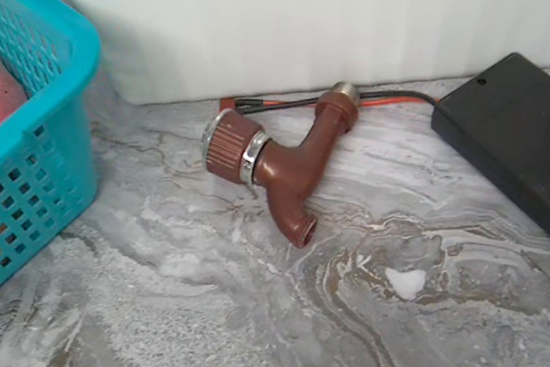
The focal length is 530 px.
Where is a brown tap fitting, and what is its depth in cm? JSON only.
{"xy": [245, 157], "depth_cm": 30.9}
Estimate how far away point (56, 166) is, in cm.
28.5
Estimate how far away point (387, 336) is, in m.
0.279
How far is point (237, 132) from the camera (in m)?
0.308
